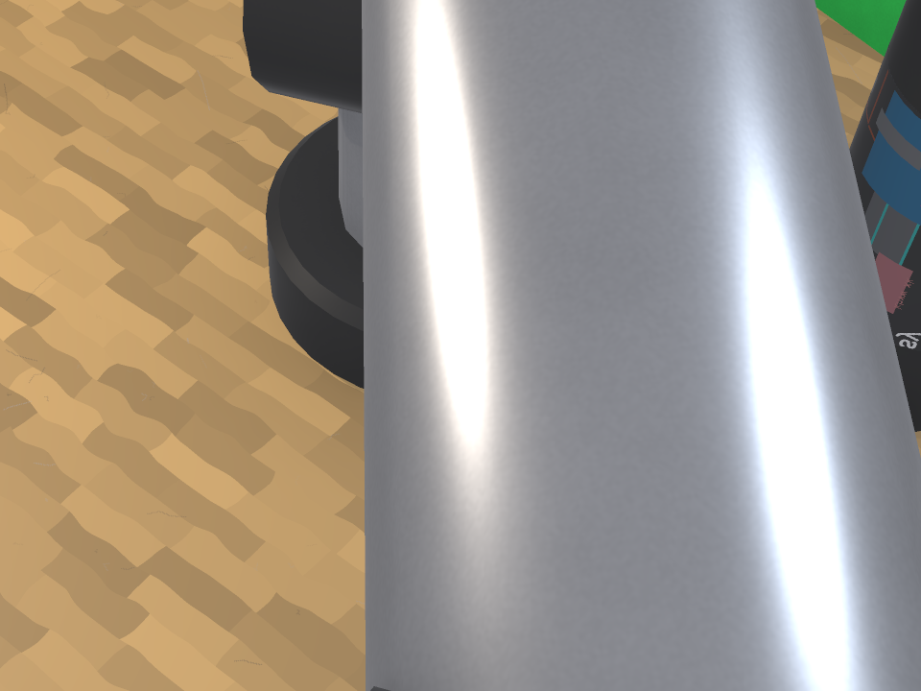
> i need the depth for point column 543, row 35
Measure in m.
Roughly 0.160m from the viewpoint.
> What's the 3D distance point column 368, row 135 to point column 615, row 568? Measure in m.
It's about 0.078m.
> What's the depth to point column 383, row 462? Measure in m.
The depth is 0.153m.
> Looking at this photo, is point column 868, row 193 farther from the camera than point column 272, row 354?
No
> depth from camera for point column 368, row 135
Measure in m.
Its depth is about 0.182m.
